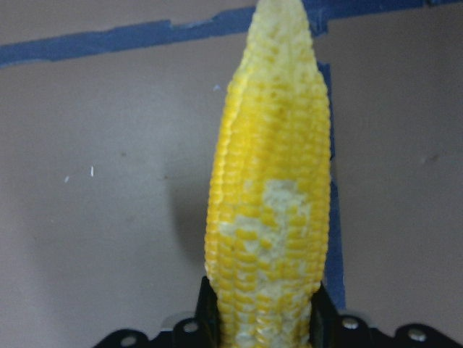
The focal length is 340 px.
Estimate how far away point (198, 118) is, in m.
0.17
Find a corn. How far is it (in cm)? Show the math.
Position in the image: (268, 228)
Edges: (213, 171), (329, 176)
Span in pixels = √((329 − 213)² + (176 − 171)²) = 116 px
True span ≈ 4.3 cm
Distance from the camera = focal length × true span / span in pixels = 340 × 4.3 / 116 = 12.6 cm
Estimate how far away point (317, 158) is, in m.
0.12
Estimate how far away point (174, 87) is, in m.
0.16
